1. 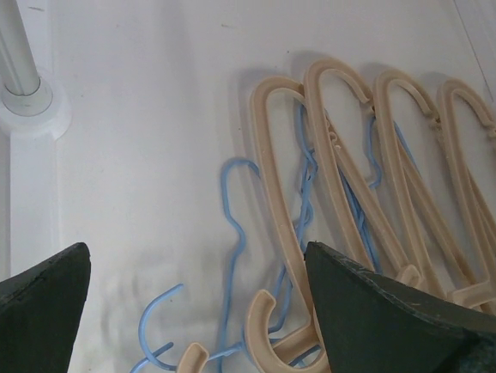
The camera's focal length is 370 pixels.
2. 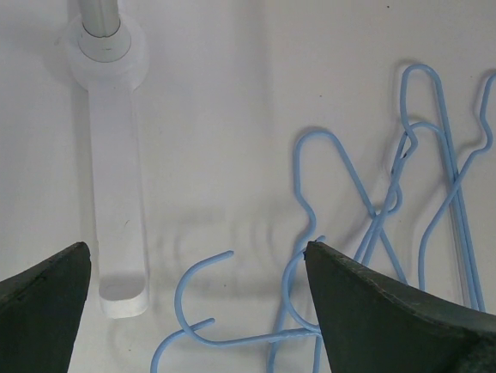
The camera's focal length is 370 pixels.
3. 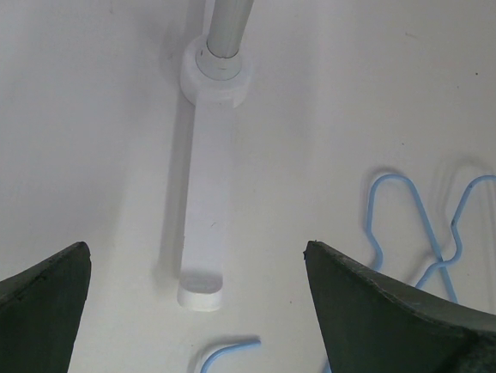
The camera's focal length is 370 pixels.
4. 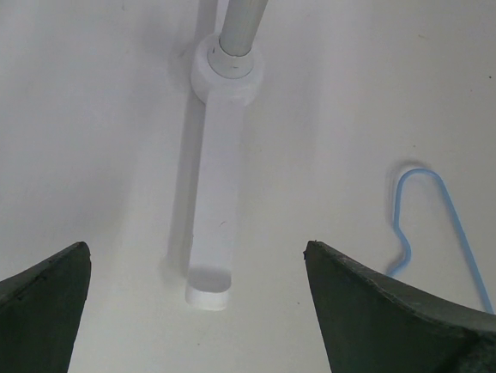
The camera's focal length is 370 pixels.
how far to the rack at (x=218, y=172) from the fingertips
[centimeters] 12.5 cm.
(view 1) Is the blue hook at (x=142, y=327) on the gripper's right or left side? Left.
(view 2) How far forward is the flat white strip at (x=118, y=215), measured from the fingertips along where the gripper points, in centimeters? 6.7 cm.
